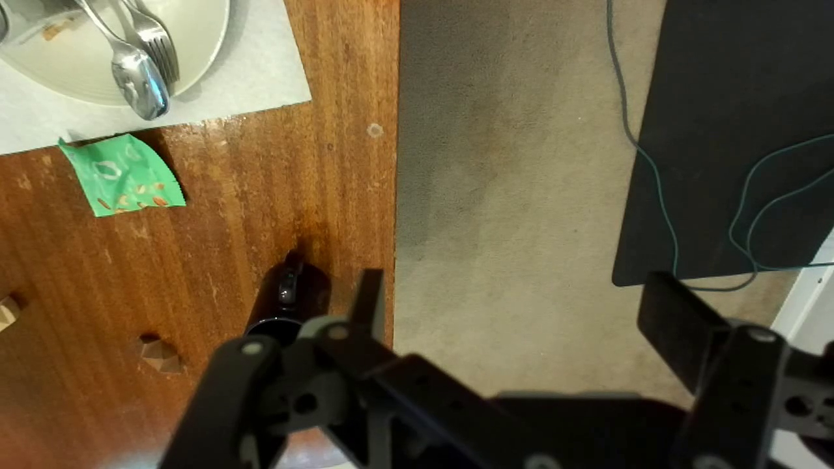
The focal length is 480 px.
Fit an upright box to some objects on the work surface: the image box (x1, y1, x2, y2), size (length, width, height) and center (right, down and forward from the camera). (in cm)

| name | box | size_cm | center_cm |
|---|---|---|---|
| green snack wrapper | [58, 134, 186, 217] | [8.3, 8.0, 2.8] | [-28.7, -5.8, 47.1] |

